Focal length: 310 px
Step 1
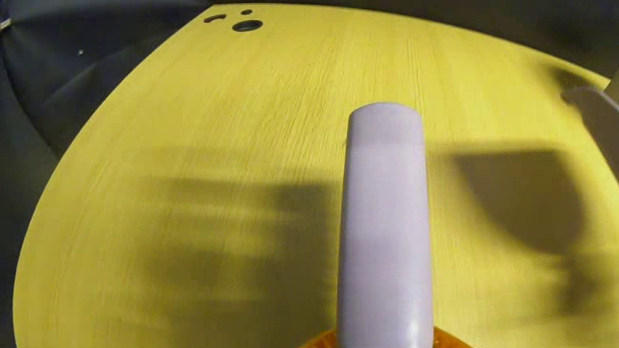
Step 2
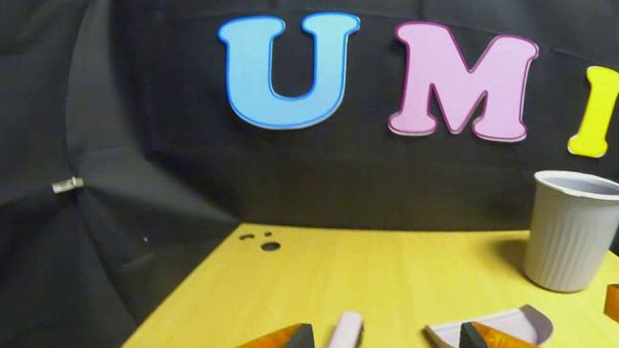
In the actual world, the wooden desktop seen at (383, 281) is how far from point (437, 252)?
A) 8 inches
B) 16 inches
A)
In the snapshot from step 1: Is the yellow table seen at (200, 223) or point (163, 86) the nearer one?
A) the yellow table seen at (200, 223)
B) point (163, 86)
A)
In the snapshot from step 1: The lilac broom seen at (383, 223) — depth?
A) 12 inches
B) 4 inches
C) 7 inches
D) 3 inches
B)
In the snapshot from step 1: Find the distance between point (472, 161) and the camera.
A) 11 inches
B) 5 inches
A)
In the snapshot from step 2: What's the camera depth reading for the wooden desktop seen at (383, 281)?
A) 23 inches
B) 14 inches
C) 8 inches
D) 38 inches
A)
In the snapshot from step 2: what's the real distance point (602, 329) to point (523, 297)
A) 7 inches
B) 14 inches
A)
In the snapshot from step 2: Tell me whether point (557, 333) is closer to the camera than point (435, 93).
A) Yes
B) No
A)
